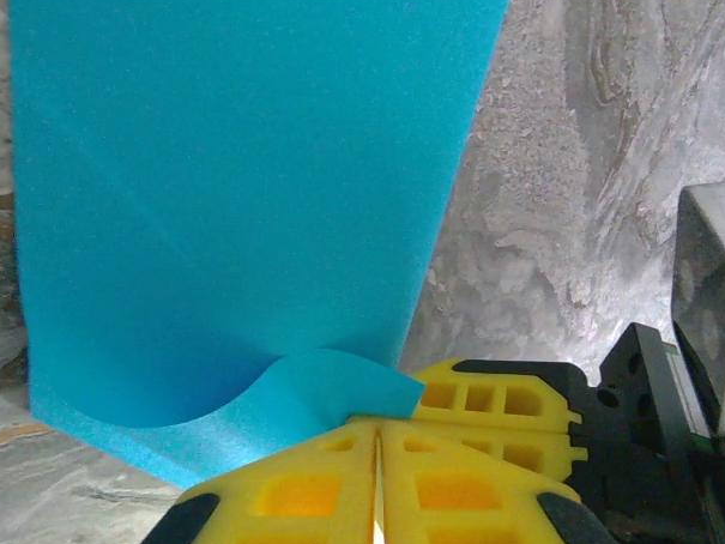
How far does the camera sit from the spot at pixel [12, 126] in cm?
The camera depth at the spot at pixel [12, 126] is 6.8 cm.
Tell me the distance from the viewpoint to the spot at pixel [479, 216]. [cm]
The distance between the lens and the spot at pixel [479, 216] is 15.6 cm.
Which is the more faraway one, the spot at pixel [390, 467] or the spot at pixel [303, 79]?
Ranking the spot at pixel [390, 467] and the spot at pixel [303, 79] by depth, the farther comes out as the spot at pixel [303, 79].
